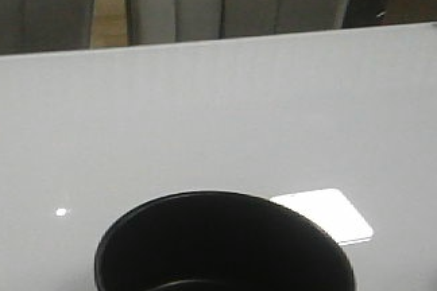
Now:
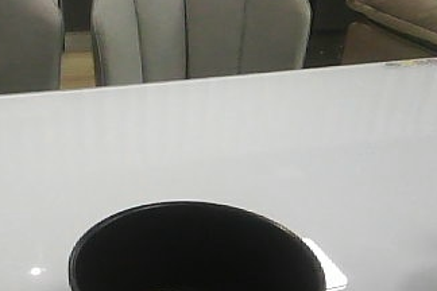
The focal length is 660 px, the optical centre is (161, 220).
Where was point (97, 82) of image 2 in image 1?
[129, 33]
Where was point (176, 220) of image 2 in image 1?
[204, 209]
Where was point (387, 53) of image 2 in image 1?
[435, 4]
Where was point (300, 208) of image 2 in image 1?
[332, 188]
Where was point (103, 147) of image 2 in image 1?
[132, 114]
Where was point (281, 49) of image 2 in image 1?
out of view
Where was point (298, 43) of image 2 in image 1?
out of view
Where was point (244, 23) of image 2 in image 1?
out of view
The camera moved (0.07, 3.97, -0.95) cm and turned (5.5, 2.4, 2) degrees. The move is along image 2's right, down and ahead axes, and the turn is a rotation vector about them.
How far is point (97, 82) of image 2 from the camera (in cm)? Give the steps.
In image 1: (129, 33)
Lens distortion: small
Corrected for the turn = (129, 33) rotated by (-5.5, -2.4, -2) degrees = (97, 101)
Shift in y = 101 - 82 = 19 px
Pixels from centre = 101 - 220 = -119 px
Depth = (focal length · move down - pixels from centre · move ahead) / shift = (660 · 3.97 - (-119) · (-0.95)) / 19 = (2620.2 - 113.05) / 19 = 2507.15 / 19 = 132.0 cm
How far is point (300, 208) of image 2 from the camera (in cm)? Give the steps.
In image 1: (332, 188)
Lens distortion: small
Corrected for the turn = (332, 188) rotated by (-5.5, -2.4, -2) degrees = (303, 246)
Shift in y = 246 - 208 = 38 px
Pixels from centre = 246 - 220 = 26 px
Depth = (focal length · move down - pixels from centre · move ahead) / shift = (660 · 3.97 - 26 · (-0.95)) / 38 = (2620.2 - (-24.7)) / 38 = 2644.9 / 38 = 69.6 cm
